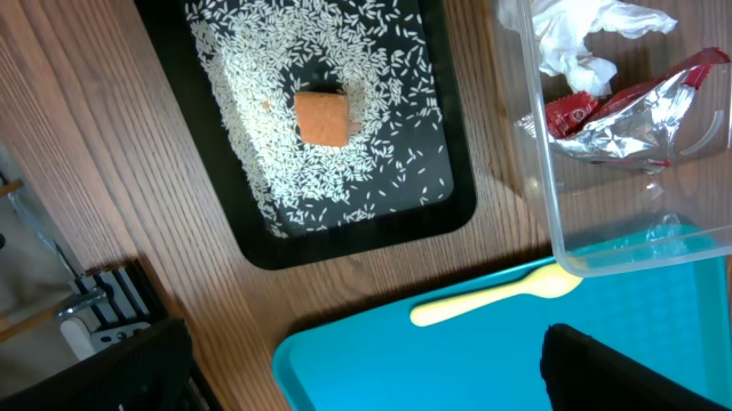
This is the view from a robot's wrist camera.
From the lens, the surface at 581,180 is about 12 inches away.
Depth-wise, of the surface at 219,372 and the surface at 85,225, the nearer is the surface at 85,225.
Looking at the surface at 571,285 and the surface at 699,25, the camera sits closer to the surface at 699,25.
